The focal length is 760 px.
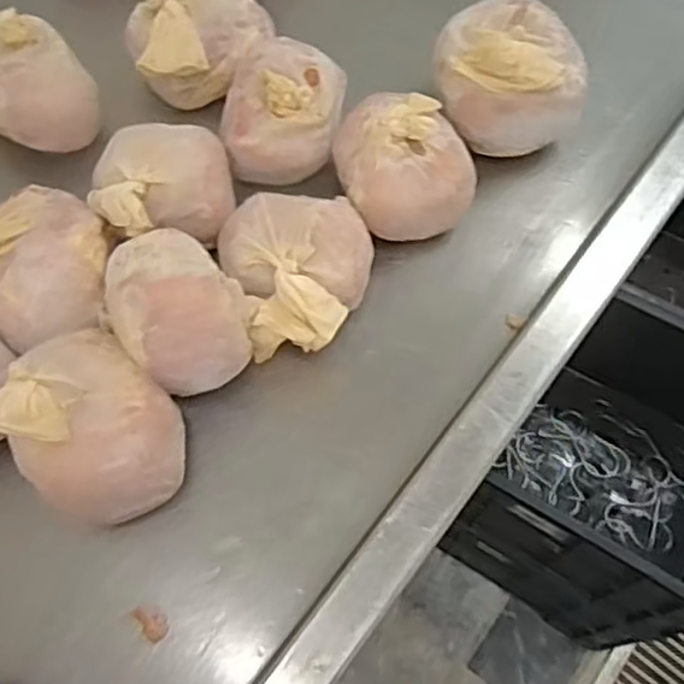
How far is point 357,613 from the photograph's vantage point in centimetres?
51.6

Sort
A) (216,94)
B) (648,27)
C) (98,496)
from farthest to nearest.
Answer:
(648,27), (216,94), (98,496)

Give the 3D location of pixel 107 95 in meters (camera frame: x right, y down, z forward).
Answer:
(-0.250, -0.263, 0.780)

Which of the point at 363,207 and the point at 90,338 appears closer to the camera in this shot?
the point at 90,338

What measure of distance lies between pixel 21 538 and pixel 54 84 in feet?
1.279

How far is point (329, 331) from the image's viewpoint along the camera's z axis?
575 millimetres

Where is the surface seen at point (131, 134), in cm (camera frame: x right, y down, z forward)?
(-17.8, -17.6, 62.3)

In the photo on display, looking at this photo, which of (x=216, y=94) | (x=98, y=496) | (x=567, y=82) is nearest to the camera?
(x=98, y=496)

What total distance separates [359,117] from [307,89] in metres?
0.050

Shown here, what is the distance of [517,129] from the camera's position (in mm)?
668

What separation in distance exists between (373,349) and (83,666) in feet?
1.037

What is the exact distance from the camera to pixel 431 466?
55.1 centimetres

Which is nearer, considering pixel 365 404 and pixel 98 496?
pixel 98 496

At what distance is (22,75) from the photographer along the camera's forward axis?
635 millimetres

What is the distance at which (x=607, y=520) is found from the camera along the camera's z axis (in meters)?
1.254

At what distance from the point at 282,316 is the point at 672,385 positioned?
0.923 metres

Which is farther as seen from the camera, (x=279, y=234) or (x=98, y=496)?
(x=279, y=234)

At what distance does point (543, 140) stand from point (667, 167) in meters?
0.102

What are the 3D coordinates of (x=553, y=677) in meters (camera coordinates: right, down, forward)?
(0.357, 0.572, 1.398)

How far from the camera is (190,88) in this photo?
703mm

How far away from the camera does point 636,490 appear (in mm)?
1274

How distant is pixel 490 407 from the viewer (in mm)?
568

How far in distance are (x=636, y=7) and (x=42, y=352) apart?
2.295ft
